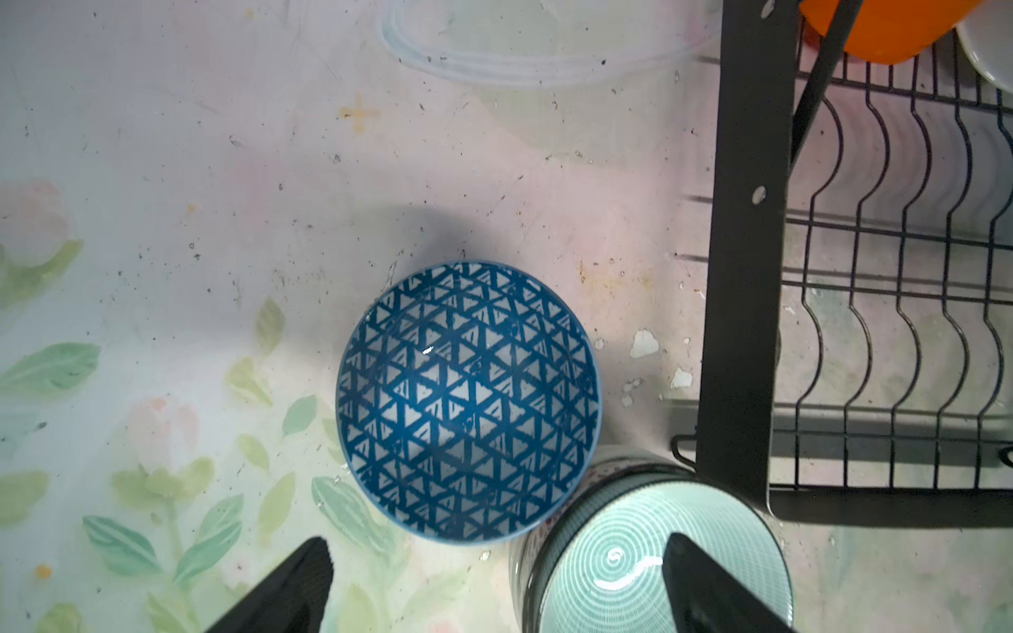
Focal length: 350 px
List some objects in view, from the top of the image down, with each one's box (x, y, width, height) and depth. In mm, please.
clear plastic lid: [379, 0, 342, 87], 233 mm
blue patterned bowl: [337, 261, 264, 283], 204 mm
light green bowl: [538, 481, 254, 152], 166 mm

